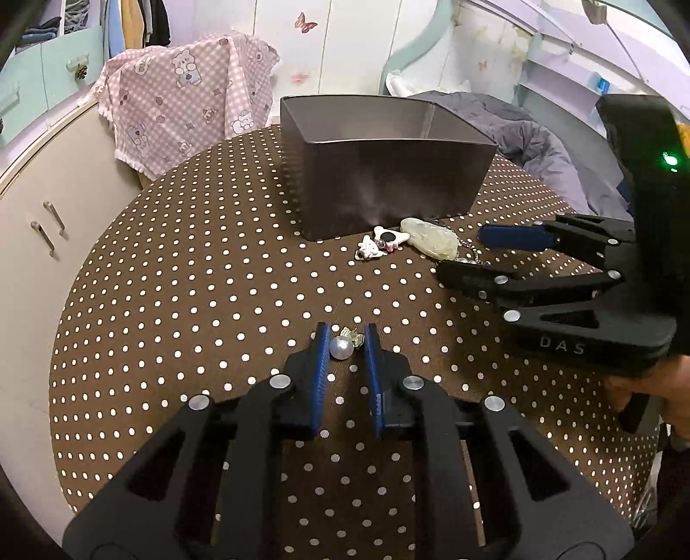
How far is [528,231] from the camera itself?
146 mm

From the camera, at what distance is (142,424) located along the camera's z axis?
0.08 metres

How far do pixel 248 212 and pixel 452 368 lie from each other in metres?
0.16

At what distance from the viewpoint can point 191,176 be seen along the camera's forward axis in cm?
20.1

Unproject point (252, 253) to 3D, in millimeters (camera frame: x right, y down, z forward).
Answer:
(-57, -8, 154)

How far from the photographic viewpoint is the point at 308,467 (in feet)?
0.28

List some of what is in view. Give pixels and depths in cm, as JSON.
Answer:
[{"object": "pale green pendant", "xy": [431, 239], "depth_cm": 16.8}, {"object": "round table", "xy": [173, 302], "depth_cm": 12.6}, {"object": "pearl earring", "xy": [341, 348], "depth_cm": 11.7}, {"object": "grey metal box", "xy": [388, 185], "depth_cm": 15.2}, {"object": "pink checked cloth", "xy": [186, 99], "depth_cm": 58.4}]

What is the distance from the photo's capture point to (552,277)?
9.7cm

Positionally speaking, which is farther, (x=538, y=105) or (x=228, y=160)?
(x=538, y=105)

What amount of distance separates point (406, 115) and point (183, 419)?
0.26 metres

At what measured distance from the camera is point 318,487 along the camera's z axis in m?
0.08

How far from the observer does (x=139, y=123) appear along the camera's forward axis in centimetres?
57.5

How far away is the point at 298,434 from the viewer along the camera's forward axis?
0.06 m

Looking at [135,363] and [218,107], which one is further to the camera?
[218,107]

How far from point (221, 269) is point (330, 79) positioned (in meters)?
1.55

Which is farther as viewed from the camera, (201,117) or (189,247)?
(201,117)

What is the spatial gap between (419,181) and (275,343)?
0.13 meters

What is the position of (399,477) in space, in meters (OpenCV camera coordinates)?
(0.022, 0.089, 0.085)
